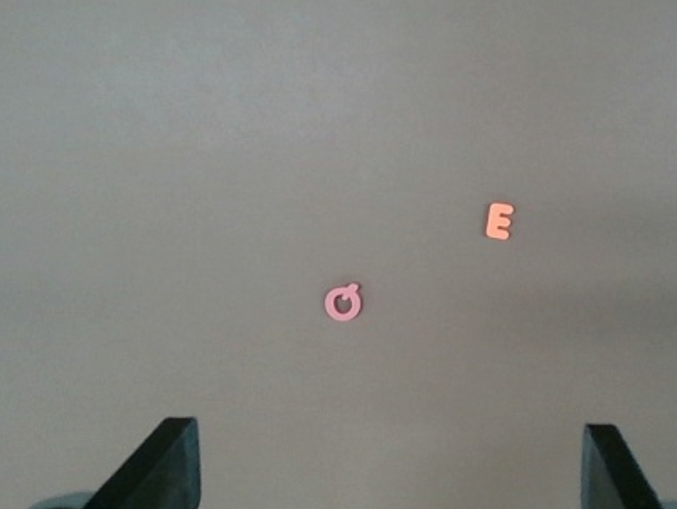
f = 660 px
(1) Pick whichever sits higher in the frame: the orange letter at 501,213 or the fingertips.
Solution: The orange letter at 501,213.
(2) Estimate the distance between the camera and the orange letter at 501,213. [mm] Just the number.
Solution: 592
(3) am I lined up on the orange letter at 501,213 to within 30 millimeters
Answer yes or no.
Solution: No.
